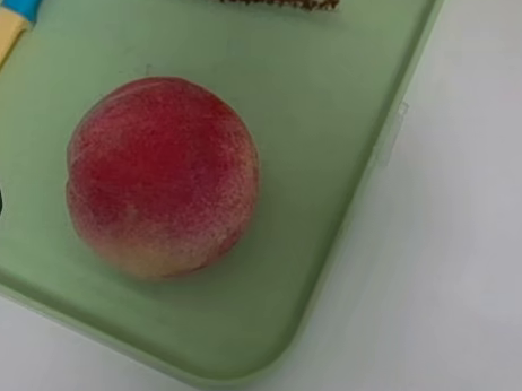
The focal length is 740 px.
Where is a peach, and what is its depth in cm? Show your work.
Pixel: (159, 150)
Edges: (162, 78), (162, 277)
Size in the image = 277 − 78 = 199 px
Real size ≈ 7.1 cm
Depth = focal length × real size ÷ size in the image = 740 × 7.1 ÷ 199 = 26.4 cm
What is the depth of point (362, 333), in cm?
29.2
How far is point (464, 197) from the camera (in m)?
0.297
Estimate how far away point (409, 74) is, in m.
0.307
